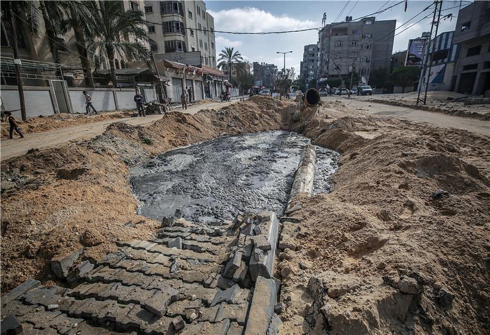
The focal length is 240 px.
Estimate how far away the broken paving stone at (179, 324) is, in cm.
249.6
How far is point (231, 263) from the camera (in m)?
3.16
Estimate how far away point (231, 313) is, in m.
2.63
